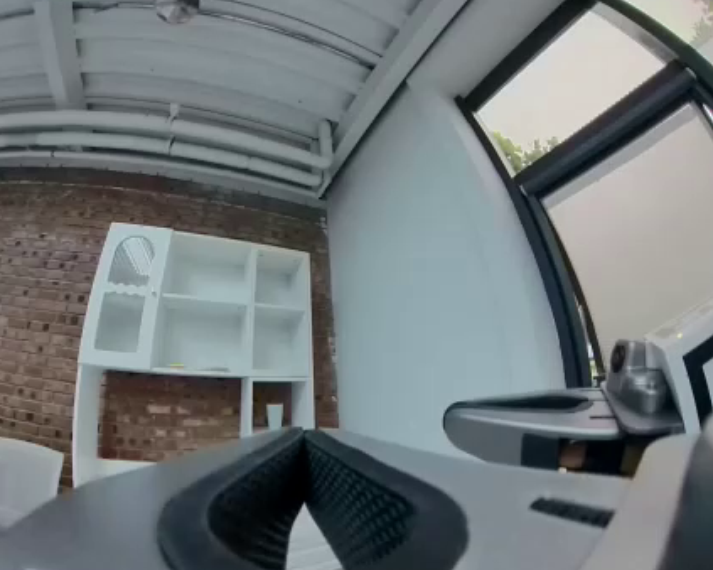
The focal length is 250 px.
Say the depth of pixel (214, 226). Measure in m.
1.44 metres from the camera.
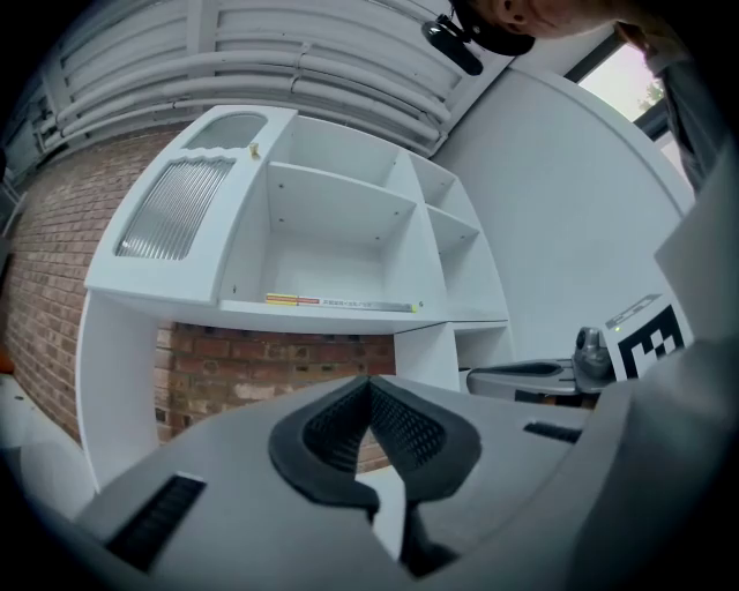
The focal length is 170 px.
Say the depth of pixel (373, 324). Measure in m.
0.34 metres from the camera.
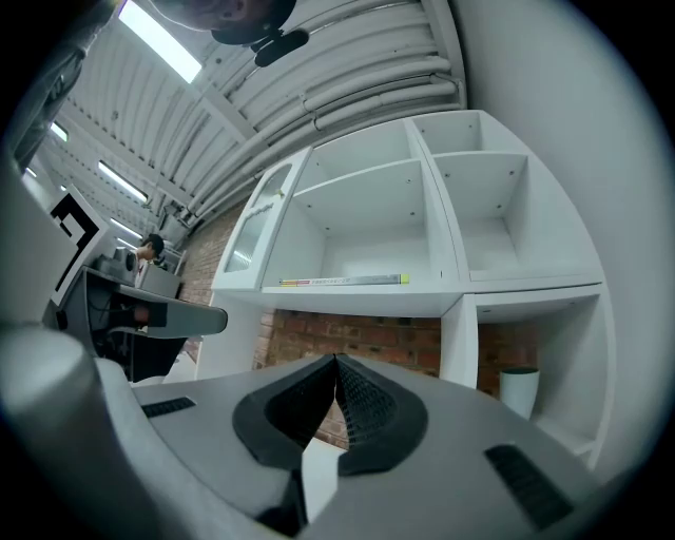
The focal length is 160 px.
Say the depth of pixel (204, 302). Measure in m.
1.16 metres from the camera.
